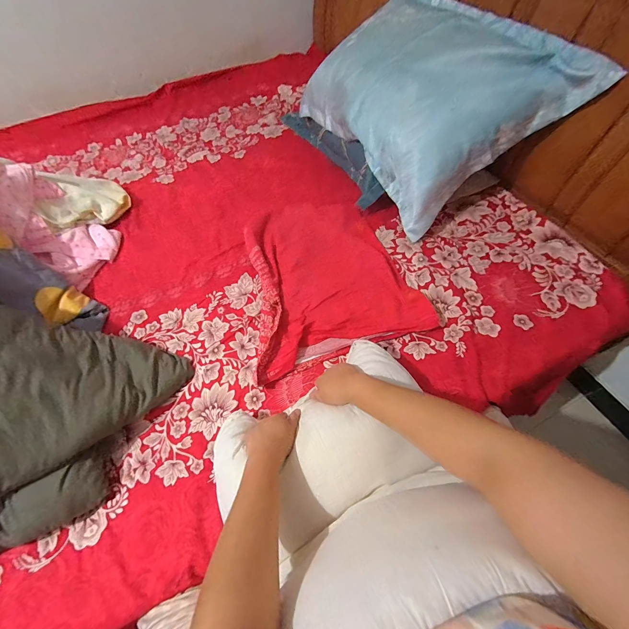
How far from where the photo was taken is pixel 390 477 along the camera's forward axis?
473 millimetres

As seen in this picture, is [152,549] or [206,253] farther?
[206,253]

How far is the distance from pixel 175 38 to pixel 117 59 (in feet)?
0.872

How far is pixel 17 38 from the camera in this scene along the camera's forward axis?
1.123 metres

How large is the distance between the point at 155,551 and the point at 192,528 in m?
0.069

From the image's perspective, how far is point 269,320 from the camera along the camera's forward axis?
75.1cm

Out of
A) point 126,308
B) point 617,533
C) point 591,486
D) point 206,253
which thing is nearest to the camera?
point 617,533

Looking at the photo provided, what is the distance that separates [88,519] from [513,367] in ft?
2.928

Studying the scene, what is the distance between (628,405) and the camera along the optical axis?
36.56 inches

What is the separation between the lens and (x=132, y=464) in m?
0.608

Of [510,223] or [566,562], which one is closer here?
[566,562]

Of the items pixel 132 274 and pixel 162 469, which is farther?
pixel 132 274

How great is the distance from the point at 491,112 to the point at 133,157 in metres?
1.215

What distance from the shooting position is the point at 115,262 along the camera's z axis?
892mm

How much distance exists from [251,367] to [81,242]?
0.644 meters

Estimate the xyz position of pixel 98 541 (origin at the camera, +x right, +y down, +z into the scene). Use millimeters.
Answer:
(-394, 413, 545)

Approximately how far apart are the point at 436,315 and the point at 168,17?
164.9 cm

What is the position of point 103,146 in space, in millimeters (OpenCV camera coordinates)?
(-859, -684, 1220)

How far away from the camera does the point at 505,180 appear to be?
886mm

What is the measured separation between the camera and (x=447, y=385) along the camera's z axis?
2.068 feet

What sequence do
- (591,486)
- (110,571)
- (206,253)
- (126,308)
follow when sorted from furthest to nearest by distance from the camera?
(206,253), (126,308), (110,571), (591,486)

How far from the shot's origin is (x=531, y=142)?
2.527 ft

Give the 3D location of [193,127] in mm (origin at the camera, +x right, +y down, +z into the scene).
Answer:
(-498, -771, 1239)
